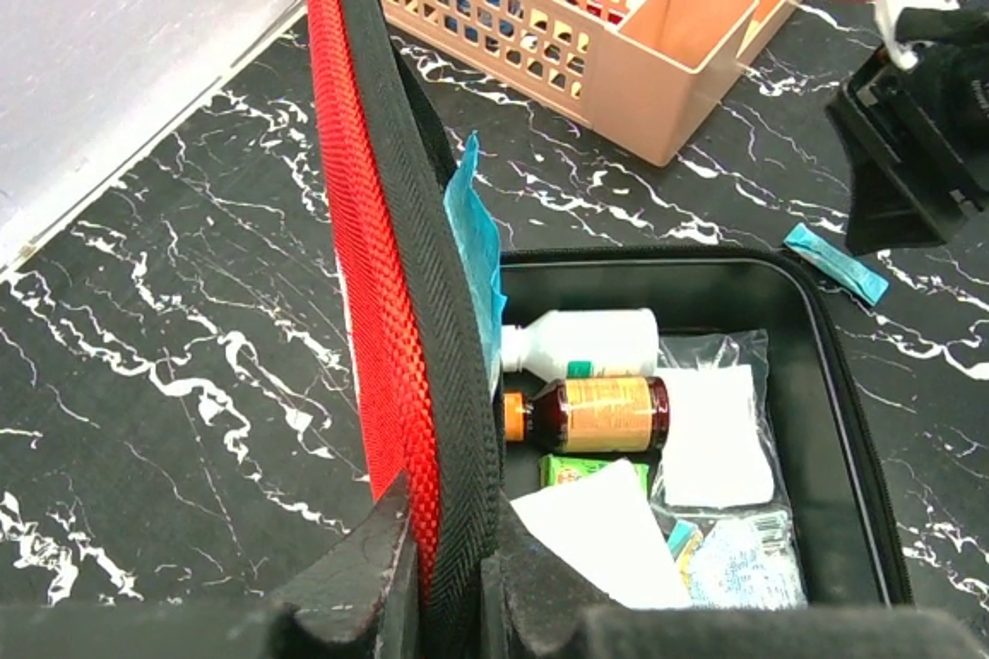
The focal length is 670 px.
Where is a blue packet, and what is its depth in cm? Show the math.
Position in the image: (811, 249)
Edge pixels: (789, 233), (882, 295)
Size in pixels = sqrt((882 - 789)**2 + (295 - 233)**2) = 112 px
True size ~ 7.4 cm
Depth = focal length * true size / size in pixels = 670 * 7.4 / 112 = 44.3 cm
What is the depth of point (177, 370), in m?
0.46
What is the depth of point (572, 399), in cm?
38.3
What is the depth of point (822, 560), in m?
0.35
